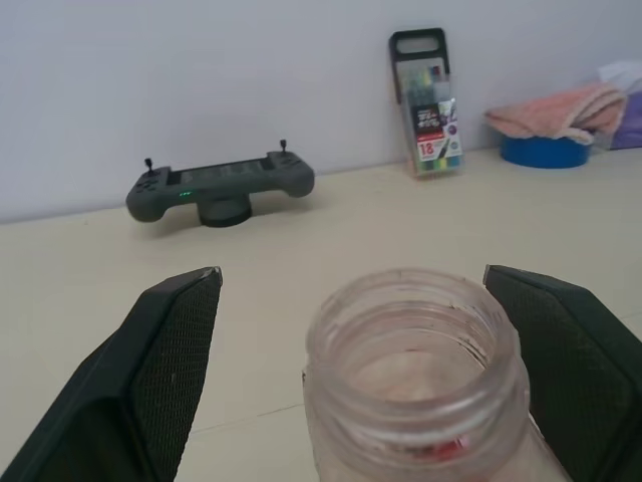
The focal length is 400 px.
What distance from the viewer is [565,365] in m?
0.069

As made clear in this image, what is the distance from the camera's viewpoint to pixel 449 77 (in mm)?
532

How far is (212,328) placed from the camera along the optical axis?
95mm

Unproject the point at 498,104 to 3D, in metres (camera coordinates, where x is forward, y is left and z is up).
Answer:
(0.599, -0.269, 0.211)

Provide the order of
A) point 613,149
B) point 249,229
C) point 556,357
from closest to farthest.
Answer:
point 556,357 → point 249,229 → point 613,149

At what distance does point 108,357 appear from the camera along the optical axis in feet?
0.204

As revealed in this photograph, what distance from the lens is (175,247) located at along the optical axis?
0.420 meters

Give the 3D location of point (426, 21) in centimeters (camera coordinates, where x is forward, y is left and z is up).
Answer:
(52.7, -14.1, 29.8)

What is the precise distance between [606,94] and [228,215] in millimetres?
500

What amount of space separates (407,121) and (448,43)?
13.3 cm

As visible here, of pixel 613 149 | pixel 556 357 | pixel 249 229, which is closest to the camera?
pixel 556 357

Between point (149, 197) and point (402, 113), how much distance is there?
1.101ft

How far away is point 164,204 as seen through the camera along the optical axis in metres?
0.419

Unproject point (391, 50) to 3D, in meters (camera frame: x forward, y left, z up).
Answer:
(0.526, -0.094, 0.258)

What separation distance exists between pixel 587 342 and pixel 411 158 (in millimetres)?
496

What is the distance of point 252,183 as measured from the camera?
44.2cm

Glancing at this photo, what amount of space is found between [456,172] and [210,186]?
1.111 ft

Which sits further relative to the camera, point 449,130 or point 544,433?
point 449,130

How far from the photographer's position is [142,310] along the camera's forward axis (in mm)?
72

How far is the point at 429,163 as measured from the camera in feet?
1.715

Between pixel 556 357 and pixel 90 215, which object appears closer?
pixel 556 357

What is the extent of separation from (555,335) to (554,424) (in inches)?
0.62

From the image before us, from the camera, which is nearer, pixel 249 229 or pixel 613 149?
pixel 249 229
